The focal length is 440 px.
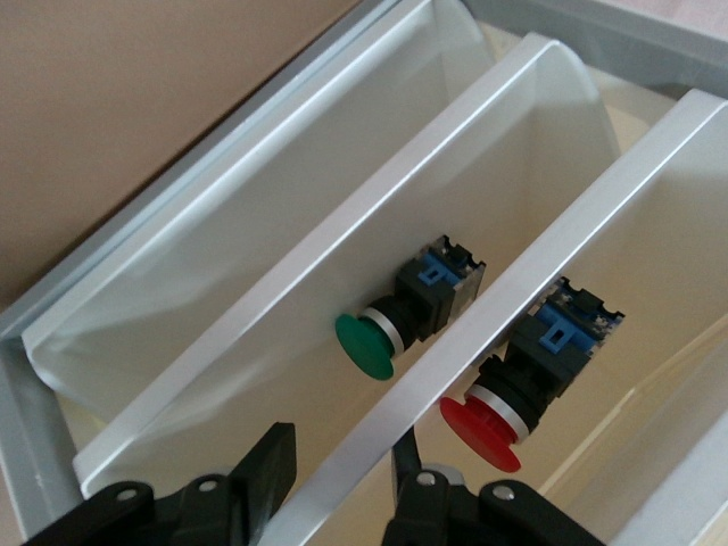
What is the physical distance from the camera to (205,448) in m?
0.192

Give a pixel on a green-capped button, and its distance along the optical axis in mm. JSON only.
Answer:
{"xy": [393, 324], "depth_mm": 209}

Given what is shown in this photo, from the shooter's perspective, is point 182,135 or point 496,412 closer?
point 496,412

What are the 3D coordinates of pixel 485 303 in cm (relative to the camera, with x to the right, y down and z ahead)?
(4.0, 0.8, 14.8)

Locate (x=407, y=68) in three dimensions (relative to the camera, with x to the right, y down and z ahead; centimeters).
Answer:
(2.0, -10.6, 22.3)

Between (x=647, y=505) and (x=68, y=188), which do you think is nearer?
(x=647, y=505)

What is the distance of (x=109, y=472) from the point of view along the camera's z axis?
156 mm

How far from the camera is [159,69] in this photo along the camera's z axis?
17.6 centimetres

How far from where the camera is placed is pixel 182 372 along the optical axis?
15.8 centimetres

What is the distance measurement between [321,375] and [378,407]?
3.82 inches

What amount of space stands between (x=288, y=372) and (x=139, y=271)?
0.081 meters

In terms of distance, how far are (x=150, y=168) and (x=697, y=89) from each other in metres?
0.226

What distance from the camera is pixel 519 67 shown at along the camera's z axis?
18.1cm

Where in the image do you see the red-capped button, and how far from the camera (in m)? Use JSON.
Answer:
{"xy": [501, 411], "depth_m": 0.164}

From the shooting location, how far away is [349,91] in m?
0.209

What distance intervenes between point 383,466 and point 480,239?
0.519 feet

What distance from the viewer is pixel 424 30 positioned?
21.5cm

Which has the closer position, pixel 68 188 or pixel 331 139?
pixel 68 188

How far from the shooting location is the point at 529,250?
0.153 meters
